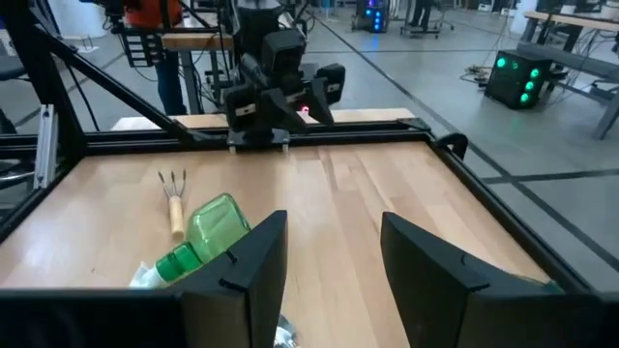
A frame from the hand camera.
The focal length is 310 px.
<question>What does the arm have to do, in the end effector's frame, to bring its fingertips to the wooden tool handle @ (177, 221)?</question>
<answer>The gripper should go 20.1 cm to the left, 17.1 cm down and 30.4 cm forward.</answer>
